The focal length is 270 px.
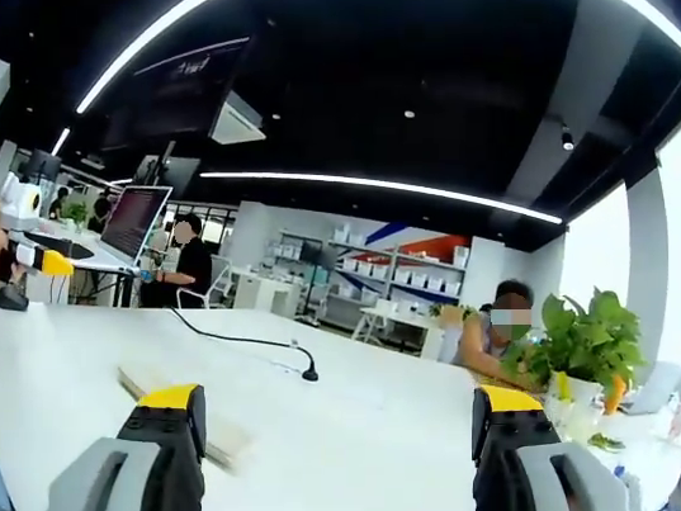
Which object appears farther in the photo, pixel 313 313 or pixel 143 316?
pixel 313 313

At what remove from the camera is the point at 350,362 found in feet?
2.482

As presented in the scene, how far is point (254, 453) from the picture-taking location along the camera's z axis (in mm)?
239

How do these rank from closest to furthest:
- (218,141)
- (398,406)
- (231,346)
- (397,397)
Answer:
(398,406)
(397,397)
(231,346)
(218,141)

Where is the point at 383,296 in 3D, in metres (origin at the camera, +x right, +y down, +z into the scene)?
(0.823, 0.771, 5.020)

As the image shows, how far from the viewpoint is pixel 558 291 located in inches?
114.70

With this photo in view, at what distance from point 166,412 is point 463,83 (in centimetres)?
264.2

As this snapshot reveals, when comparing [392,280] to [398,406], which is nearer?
[398,406]

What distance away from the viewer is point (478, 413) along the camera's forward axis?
0.290ft

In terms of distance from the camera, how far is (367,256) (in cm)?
535.2

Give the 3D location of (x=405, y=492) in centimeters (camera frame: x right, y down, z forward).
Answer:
(7.6, 27.3, 21.2)

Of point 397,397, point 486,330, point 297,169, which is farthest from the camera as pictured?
point 297,169

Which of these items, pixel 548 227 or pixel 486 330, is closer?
pixel 486 330

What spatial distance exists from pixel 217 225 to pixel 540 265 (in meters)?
6.600

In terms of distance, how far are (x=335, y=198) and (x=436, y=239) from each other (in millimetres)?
2215

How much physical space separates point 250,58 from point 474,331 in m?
2.939

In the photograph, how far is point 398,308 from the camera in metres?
3.126

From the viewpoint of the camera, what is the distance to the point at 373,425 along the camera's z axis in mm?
385

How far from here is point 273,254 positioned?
5585mm

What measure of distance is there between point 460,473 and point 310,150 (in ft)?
13.204

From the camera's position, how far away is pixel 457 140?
2.681 m

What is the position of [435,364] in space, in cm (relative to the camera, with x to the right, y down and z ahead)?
(37.2, 42.1, 93.4)

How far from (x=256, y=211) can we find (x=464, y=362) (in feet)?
18.265
